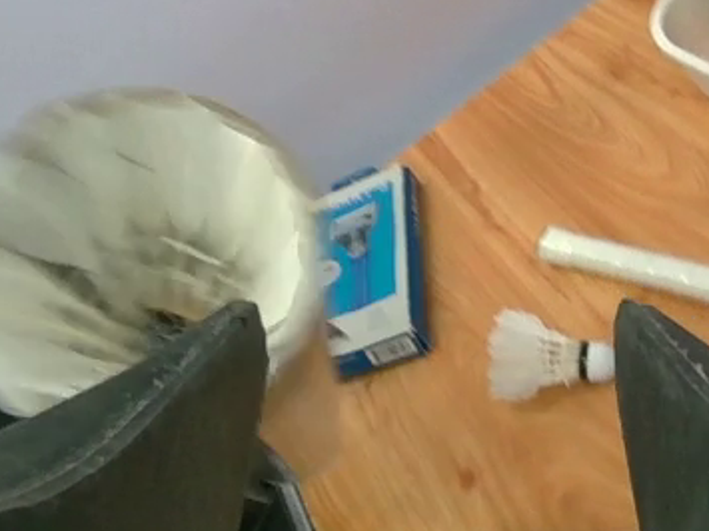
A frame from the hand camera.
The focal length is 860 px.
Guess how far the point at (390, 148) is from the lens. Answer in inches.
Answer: 35.5
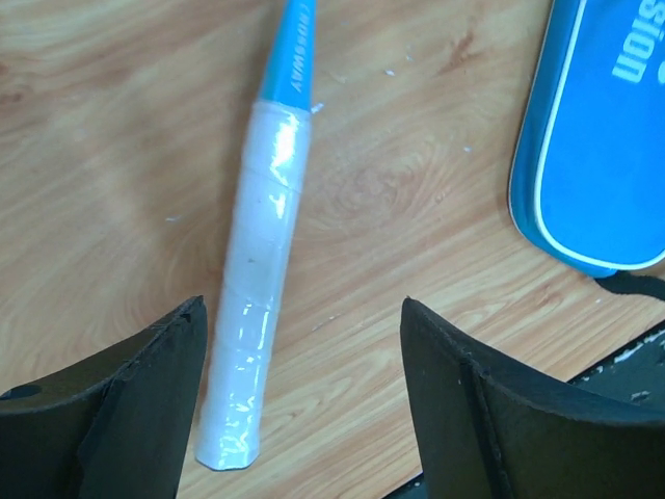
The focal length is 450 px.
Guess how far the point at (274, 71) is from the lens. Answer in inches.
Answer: 6.7
